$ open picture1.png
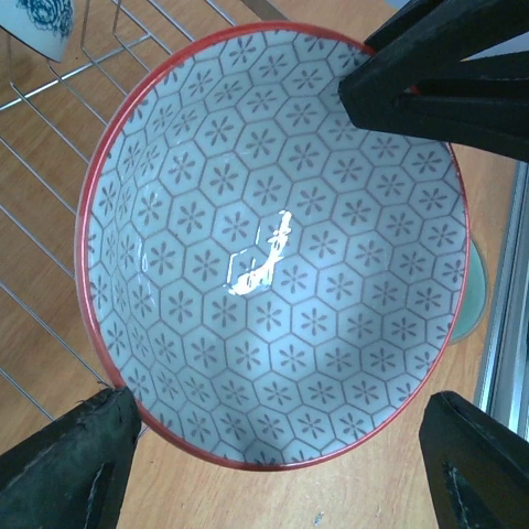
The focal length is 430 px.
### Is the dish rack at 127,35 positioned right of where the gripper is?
No

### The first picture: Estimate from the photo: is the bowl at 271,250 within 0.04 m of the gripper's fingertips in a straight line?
No

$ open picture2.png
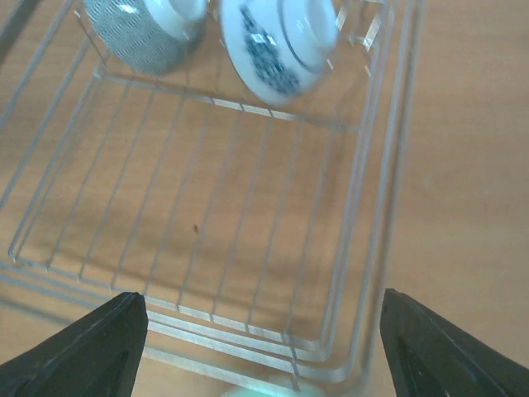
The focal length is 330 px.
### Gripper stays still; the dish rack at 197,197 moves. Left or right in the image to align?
right

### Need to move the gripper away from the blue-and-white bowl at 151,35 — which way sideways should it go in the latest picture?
right

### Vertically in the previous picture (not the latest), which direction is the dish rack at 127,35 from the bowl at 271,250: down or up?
up

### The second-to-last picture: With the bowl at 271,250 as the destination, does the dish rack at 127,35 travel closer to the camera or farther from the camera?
closer

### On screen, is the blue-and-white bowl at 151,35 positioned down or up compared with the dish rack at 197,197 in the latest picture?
up

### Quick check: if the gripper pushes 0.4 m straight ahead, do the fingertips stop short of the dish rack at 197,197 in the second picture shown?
No

